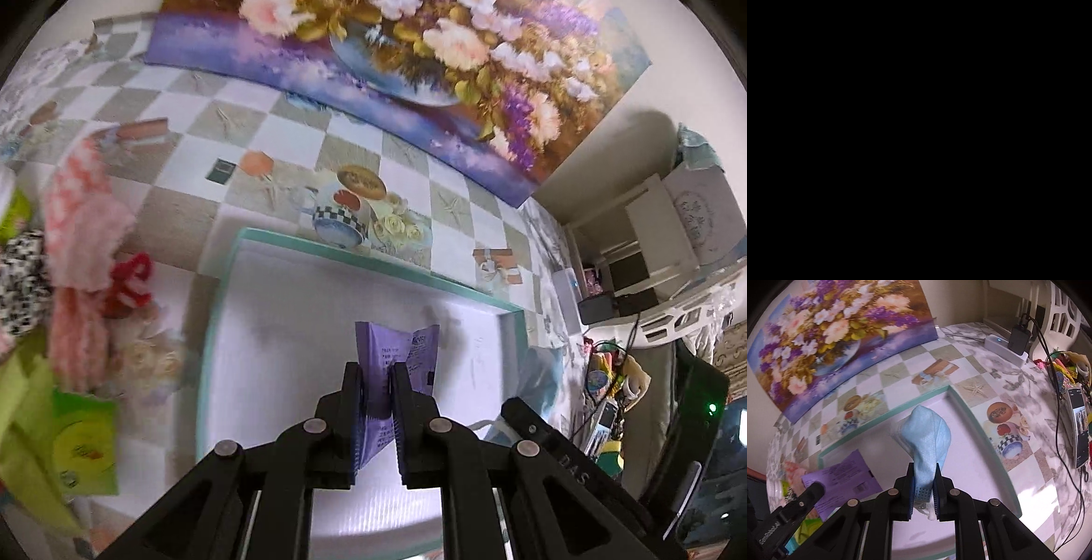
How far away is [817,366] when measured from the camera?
248 millimetres

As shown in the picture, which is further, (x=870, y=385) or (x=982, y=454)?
(x=870, y=385)

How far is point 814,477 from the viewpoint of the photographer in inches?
4.47

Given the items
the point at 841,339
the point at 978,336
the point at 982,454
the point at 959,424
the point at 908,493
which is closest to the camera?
the point at 908,493

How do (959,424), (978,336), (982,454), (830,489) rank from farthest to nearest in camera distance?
(978,336), (959,424), (982,454), (830,489)

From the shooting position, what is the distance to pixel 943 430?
0.121m

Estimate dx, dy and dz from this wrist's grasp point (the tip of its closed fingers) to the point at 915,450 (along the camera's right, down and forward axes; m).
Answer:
(-0.006, -0.022, -0.025)

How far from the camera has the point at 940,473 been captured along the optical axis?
3.90 inches

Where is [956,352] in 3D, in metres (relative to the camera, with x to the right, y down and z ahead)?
(0.082, -0.192, 0.270)

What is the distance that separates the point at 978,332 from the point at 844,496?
0.503 meters

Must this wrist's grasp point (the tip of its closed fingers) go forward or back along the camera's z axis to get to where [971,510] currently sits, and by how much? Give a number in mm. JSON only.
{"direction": "back", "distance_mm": 71}

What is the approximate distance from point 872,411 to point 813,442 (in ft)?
0.657

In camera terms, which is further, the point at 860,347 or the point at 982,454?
the point at 860,347

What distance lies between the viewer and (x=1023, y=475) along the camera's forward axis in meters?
0.157

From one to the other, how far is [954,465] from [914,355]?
0.272 metres

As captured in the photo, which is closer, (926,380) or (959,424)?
(959,424)

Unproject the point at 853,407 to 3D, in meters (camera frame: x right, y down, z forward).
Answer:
(-0.157, -0.055, 0.270)

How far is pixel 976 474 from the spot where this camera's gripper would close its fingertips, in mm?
93

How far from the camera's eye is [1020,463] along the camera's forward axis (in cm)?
16.4

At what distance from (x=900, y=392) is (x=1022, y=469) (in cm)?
26.3

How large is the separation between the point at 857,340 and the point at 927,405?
256 millimetres

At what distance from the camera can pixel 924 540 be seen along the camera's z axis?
0.150 m

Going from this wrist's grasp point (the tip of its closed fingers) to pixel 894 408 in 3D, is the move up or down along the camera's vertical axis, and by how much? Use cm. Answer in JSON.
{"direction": "up", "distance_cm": 7.3}

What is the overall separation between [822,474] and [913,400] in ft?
0.566

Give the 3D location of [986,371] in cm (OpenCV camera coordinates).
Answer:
(13.7, -12.9, 23.7)

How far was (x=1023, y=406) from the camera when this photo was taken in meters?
0.195

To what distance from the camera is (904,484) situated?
0.089 meters
